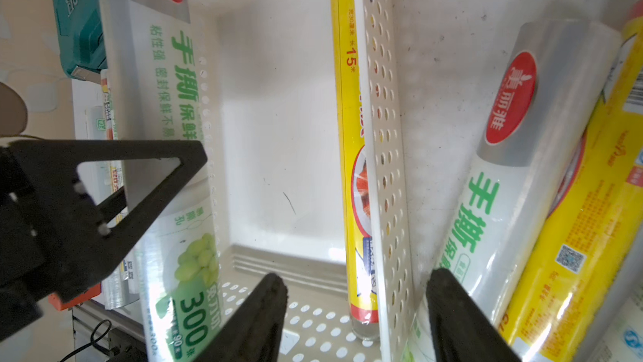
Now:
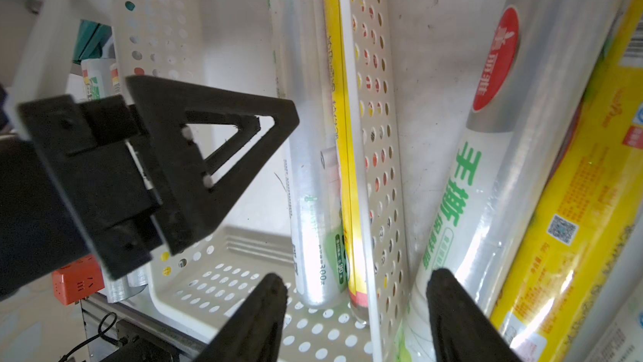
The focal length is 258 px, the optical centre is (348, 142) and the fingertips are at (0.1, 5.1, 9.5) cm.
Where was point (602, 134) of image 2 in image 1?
[607, 171]
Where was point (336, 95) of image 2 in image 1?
[345, 115]
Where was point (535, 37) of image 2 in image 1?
[543, 80]
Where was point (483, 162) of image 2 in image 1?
[501, 193]
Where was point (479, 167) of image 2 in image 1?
[497, 197]
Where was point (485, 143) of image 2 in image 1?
[503, 175]
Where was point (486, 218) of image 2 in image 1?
[496, 245]
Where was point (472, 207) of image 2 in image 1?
[490, 235]
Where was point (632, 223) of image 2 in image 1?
[627, 251]
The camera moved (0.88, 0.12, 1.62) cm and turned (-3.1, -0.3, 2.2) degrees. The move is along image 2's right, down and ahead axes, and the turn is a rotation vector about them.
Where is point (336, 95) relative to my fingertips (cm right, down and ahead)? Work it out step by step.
Same point in image 1: (345, 115)
Lens distortion: small
Corrected for the turn = (345, 115) rotated by (3.1, 0.3, -2.2) degrees = (345, 101)
Parallax in x = 345 - 336 = 9 px, too small to triangulate
Estimated depth: about 19.5 cm
Right of the camera: about -0.9 cm
Down from the camera: about -3.3 cm
Offset = (right, down, depth) - fingertips = (-0.9, -3.3, 19.5) - (0.1, 5.1, 9.5) = (-1.0, -8.4, 10.0) cm
Would closing now pinch that exact spot? no
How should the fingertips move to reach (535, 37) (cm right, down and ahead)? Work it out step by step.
Same point in image 1: (543, 80)
Lens distortion: small, but non-square pixels can throw off triangulation
Estimated depth: about 12.7 cm
Right of the camera: about 9.2 cm
Down from the camera: about -4.8 cm
Offset = (right, down, depth) - fingertips = (9.2, -4.8, 12.7) - (0.1, 5.1, 9.5) = (9.1, -9.9, 3.2) cm
Would closing now pinch that exact spot? no
